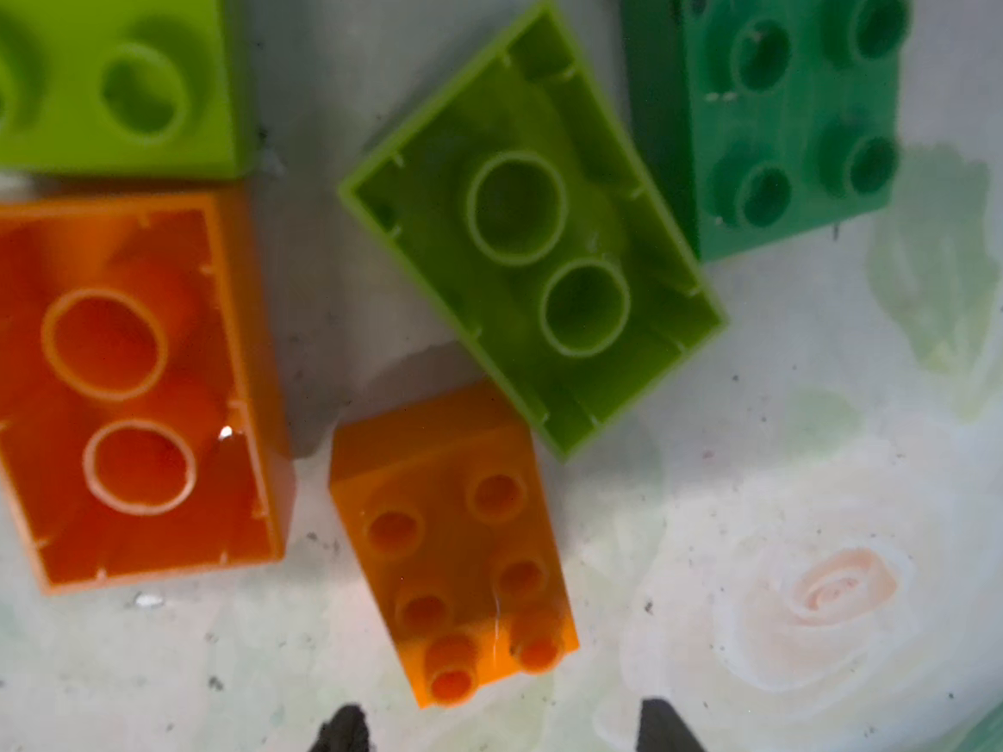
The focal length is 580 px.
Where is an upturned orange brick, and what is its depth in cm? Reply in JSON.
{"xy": [104, 388], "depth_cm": 7.2}
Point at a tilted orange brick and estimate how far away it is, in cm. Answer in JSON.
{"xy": [453, 543], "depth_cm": 9.4}
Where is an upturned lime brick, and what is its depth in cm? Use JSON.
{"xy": [531, 228], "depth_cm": 7.7}
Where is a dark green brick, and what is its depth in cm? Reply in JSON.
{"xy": [781, 39], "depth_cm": 7.3}
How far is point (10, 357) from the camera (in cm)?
7.2
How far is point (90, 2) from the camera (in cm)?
6.0
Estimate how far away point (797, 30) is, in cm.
7.5
